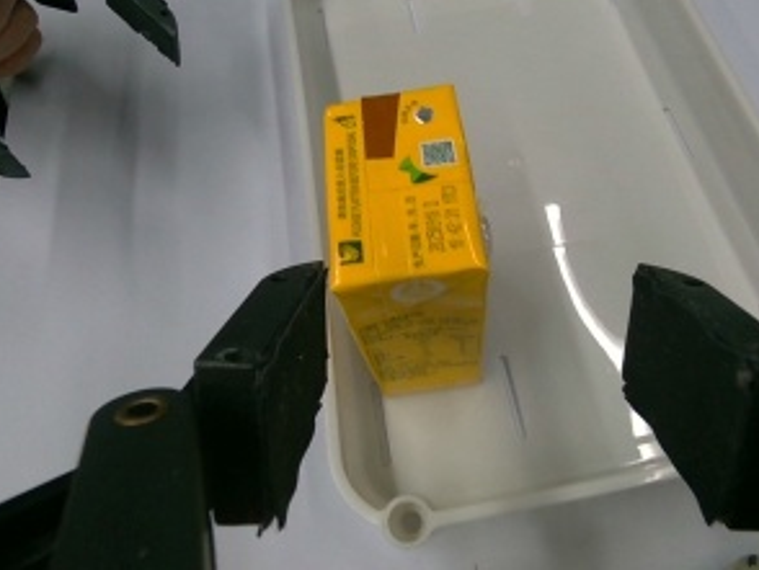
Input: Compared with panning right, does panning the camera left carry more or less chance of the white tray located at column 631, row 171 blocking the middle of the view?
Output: Less
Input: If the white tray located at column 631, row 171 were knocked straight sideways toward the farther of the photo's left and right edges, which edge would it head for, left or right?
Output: Left
